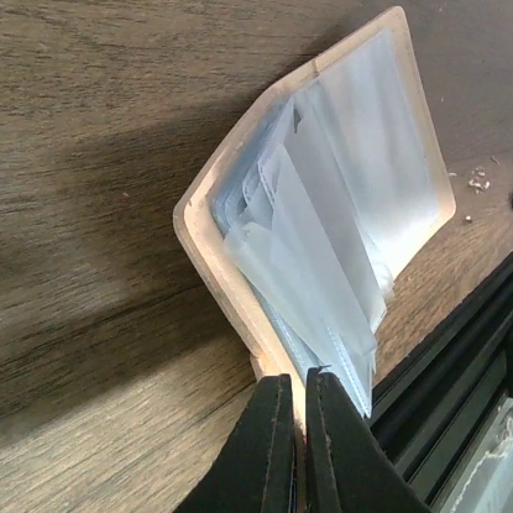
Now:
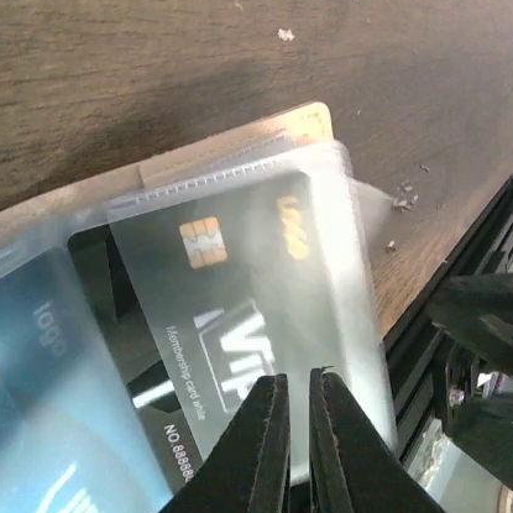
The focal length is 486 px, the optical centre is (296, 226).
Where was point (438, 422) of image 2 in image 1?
[511, 400]
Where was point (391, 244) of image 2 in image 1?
[468, 217]
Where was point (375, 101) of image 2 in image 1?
[454, 94]
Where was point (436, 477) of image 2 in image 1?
[512, 455]
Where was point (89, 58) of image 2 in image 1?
[280, 27]
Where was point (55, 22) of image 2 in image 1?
[264, 2]
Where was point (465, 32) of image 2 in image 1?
out of view
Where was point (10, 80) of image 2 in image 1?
[242, 33]
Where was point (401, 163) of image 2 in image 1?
[475, 151]
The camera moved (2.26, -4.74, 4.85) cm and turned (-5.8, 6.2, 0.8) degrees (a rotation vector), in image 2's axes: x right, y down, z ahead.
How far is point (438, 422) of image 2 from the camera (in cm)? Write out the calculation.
Match in image 1: (511, 400)
Lens distortion: small
Without the rotation = (511, 400) rotated by (5.8, -6.2, -0.8) degrees = (447, 338)
Disparity in y = 338 - 422 = -84 px
Pixels from centre = 338 - 226 = 112 px
Depth = (focal length · move down - pixels from centre · move ahead) / disparity = (486 · (-4.74) - 112 · 4.85) / (-84) = (-2303.64 - 543.2) / (-84) = -2846.84 / (-84) = 33.9 cm
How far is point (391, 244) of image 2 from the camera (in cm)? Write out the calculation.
Match in image 1: (468, 217)
Lens distortion: small
Without the rotation = (468, 217) rotated by (5.8, -6.2, -0.8) degrees = (411, 167)
Disparity in y = 167 - 244 = -77 px
Pixels from centre = 167 - 226 = -59 px
Depth = (focal length · move down - pixels from centre · move ahead) / disparity = (486 · (-4.74) - (-59) · 4.85) / (-77) = (-2303.64 - (-286.15)) / (-77) = -2017.49 / (-77) = 26.2 cm
